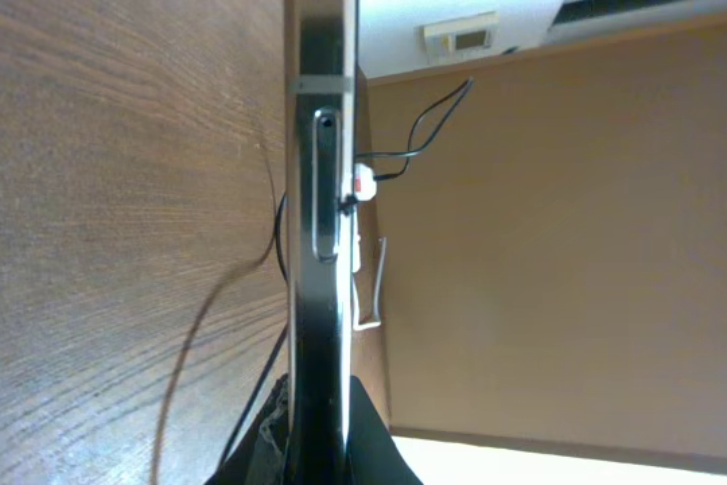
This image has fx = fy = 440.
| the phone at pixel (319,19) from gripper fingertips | 2.9 inches |
